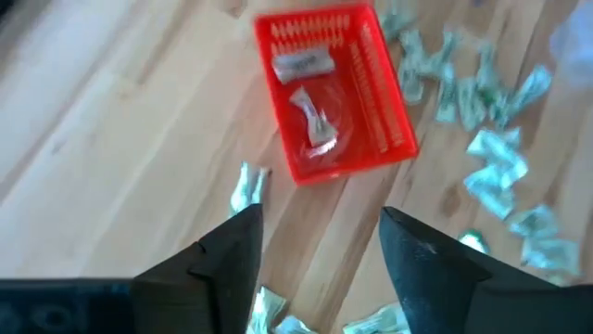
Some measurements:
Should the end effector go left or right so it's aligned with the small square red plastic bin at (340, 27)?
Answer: right
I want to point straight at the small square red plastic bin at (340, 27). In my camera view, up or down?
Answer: up
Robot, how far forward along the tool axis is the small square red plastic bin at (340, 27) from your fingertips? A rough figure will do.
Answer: approximately 9 in
